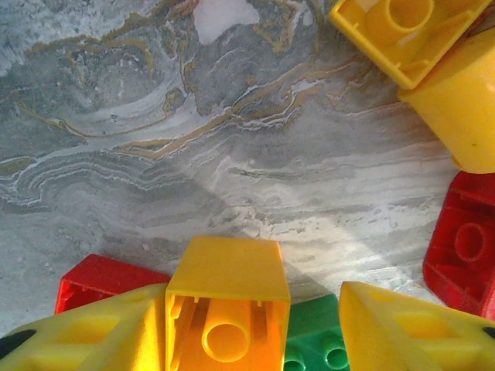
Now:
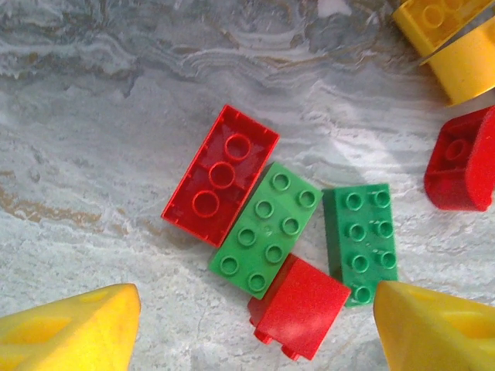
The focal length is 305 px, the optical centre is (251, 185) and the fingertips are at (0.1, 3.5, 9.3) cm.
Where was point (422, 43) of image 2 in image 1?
[390, 71]
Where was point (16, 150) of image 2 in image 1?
out of view
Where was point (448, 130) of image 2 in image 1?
[460, 194]
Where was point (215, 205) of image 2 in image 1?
out of view
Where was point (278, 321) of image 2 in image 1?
out of view
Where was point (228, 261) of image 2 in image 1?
out of view
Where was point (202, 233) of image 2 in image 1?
out of view
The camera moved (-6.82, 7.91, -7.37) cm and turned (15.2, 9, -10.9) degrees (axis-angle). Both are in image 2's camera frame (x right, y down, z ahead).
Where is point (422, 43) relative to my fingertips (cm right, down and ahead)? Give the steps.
Same point in image 1: (390, 71)
Lens distortion: small
With the camera's turn undone = (390, 71) rotated by (-15.2, -9, 10.9) degrees = (340, 181)
Parallax in y = 181 - 43 = 138 px
Pixels from centre = 181 - 185 = -4 px
Depth = (focal length * move down - pixels from centre * move ahead) / parallax = (305 * 7.91 - (-4) * (-7.37)) / 138 = (2412.55 - 29.48) / 138 = 2383.07 / 138 = 17.3 cm
Right of the camera ≈ 9.9 cm
Down from the camera ≈ -8.2 cm
From the fingertips = (right, down, depth) - fingertips = (9.9, -8.2, 17.3) - (0.1, 3.5, 9.3) = (9.8, -11.7, 8.0) cm
Between the fingers? no
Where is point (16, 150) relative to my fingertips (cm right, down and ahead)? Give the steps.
Same point in image 1: out of view, so can't triangulate
Estimated depth ≈ 15.6 cm
Right of the camera ≈ -12.2 cm
Down from the camera ≈ -1.9 cm
From the fingertips = (right, down, depth) - fingertips = (-12.2, -1.9, 15.6) - (0.1, 3.5, 9.3) = (-12.3, -5.4, 6.3) cm
Between the fingers? no
